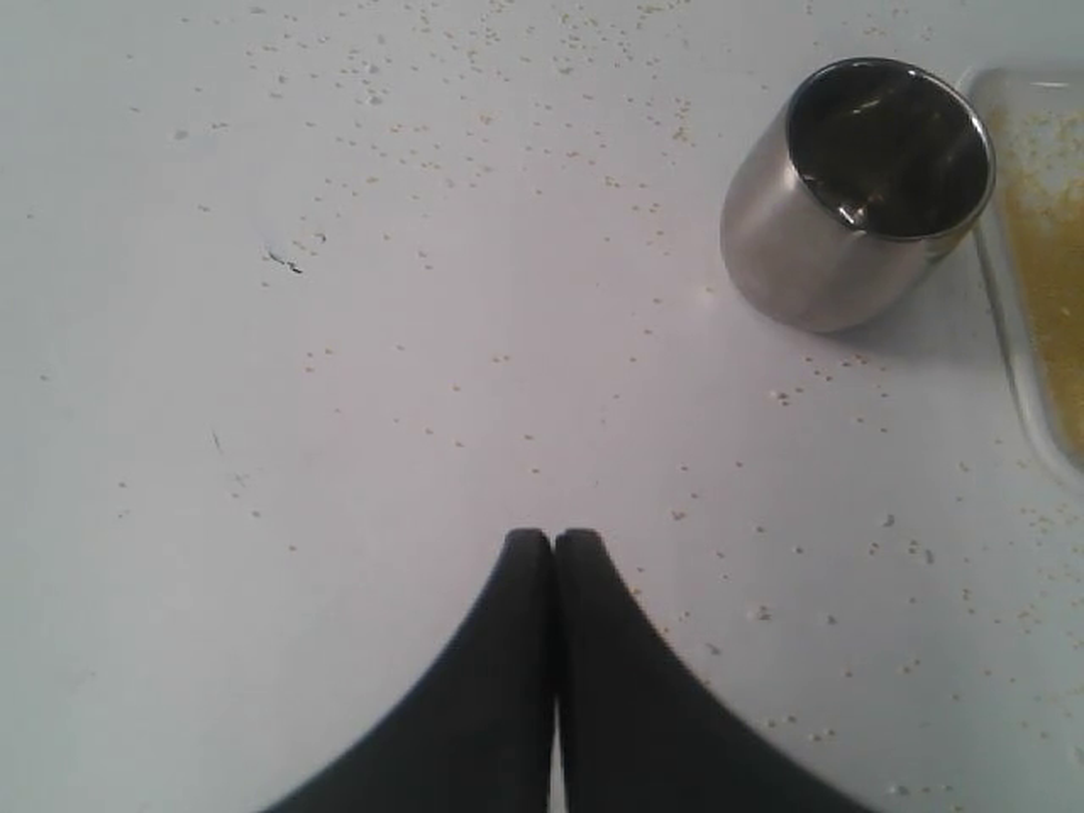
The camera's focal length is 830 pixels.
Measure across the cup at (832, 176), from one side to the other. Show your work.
Actual size: about 6.7 cm
Edges: (774, 118), (927, 271)
Size in pixels = sqrt((927 - 774)^2 + (271 - 118)^2) = 216 px
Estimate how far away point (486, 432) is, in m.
0.28
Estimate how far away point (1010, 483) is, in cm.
29.6
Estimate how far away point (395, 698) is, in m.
0.25
